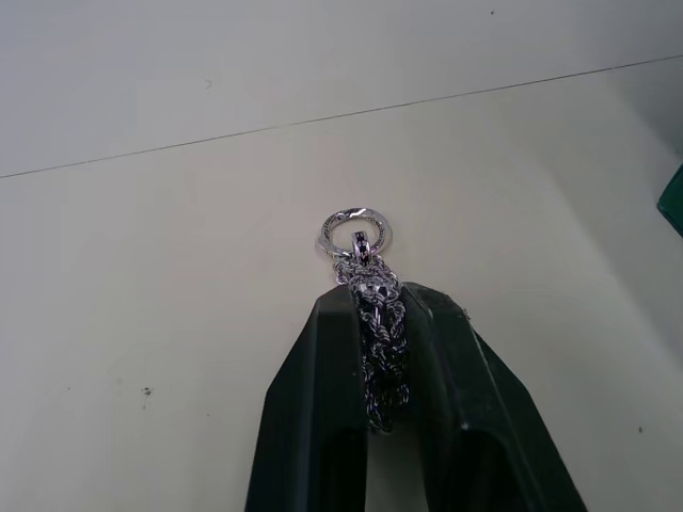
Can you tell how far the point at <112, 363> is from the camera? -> about 4.3 inches
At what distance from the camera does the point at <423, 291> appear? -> about 3.4 inches
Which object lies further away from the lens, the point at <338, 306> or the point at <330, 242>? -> the point at <330, 242>
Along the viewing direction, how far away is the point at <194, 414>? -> about 3.9 inches
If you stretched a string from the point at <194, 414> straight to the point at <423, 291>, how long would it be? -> about 2.4 inches
